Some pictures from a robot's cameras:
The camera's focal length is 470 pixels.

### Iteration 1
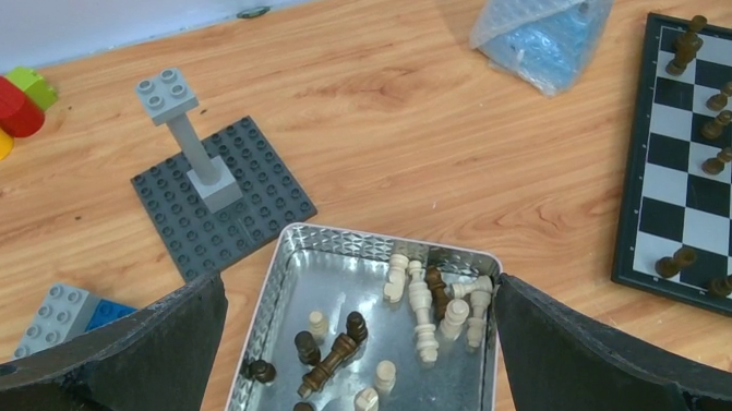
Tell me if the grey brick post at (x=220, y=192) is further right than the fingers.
no

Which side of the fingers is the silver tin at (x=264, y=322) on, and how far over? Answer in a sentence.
The TCP must translate sideways to align with the silver tin at (x=264, y=322), by 7.6 cm to the left.


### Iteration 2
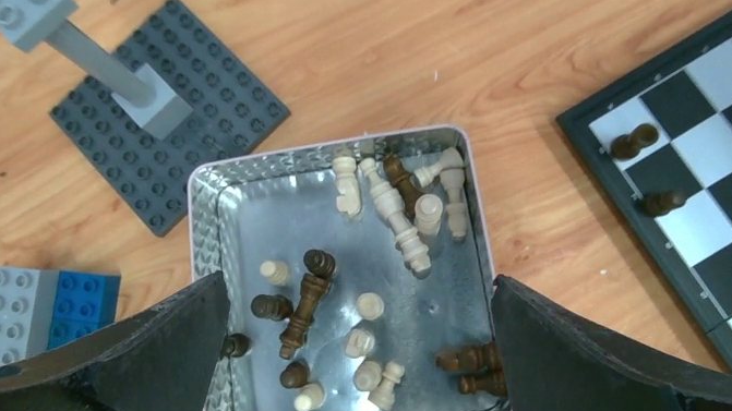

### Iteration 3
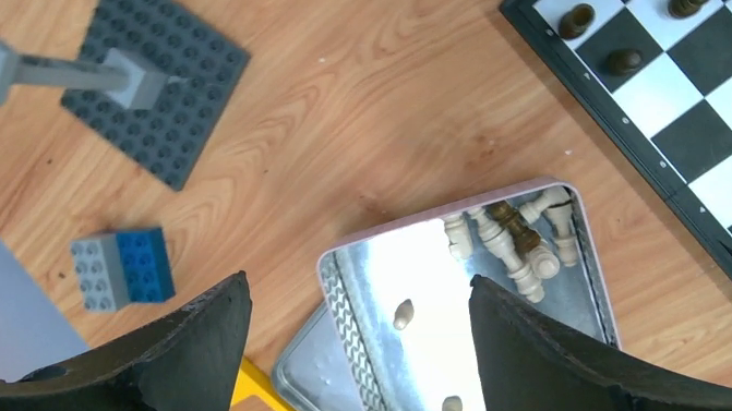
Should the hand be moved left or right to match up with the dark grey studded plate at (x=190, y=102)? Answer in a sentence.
In this image, the dark grey studded plate at (x=190, y=102) sits on the gripper's left.


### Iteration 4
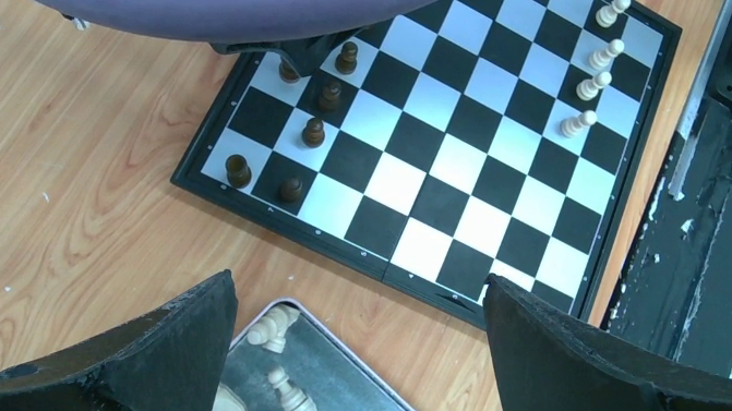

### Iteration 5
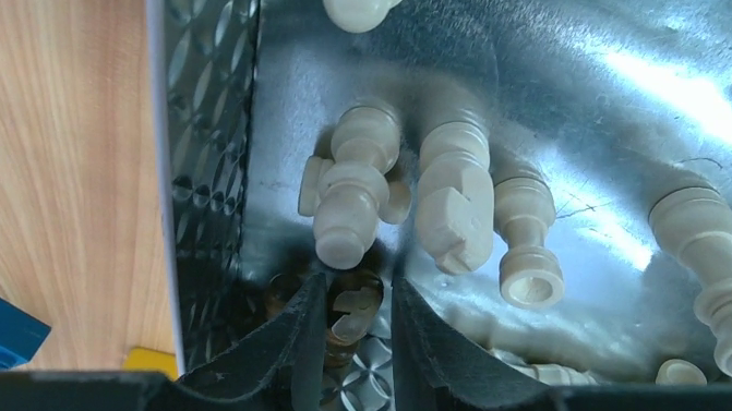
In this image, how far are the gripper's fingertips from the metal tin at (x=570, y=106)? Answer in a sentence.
From the fingertips, the distance to the metal tin at (x=570, y=106) comes to 7.9 cm.

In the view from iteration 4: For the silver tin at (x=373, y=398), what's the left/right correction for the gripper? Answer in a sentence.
The off-center distance of the silver tin at (x=373, y=398) from the gripper centerline is 0.8 cm to the right.

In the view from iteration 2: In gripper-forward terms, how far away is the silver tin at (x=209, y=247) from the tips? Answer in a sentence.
Moving straight along its axis, the tool tip reaches the level of the silver tin at (x=209, y=247) after 10.1 cm.

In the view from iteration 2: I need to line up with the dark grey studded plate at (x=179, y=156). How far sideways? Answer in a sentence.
The left/right gap between the gripper fingers and the dark grey studded plate at (x=179, y=156) measures 12.8 cm to the left.

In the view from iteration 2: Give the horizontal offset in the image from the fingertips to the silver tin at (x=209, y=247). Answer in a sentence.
For the fingers to line up with the silver tin at (x=209, y=247), the hand should shift 9.8 cm to the left.

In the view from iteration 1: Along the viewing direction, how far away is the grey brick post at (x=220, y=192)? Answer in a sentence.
From the lens, the grey brick post at (x=220, y=192) is about 40.1 cm away.

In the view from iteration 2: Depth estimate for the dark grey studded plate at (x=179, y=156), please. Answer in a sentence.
Looking through the camera, the dark grey studded plate at (x=179, y=156) is about 33.0 cm away.

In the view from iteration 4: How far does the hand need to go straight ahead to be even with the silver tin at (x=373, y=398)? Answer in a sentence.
The approach depth from the fingertips to the silver tin at (x=373, y=398) is about 3.4 cm.

